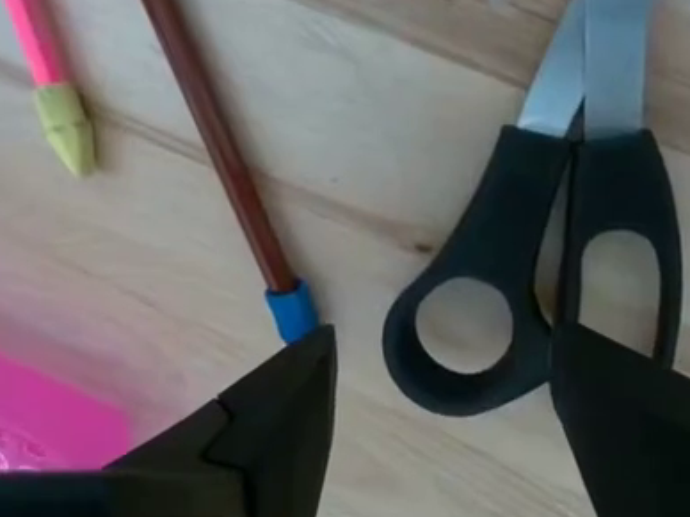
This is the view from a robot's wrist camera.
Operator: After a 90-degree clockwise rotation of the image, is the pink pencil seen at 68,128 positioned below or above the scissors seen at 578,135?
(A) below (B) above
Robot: (B)
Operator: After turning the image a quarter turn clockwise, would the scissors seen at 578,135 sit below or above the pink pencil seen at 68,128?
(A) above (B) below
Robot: (B)
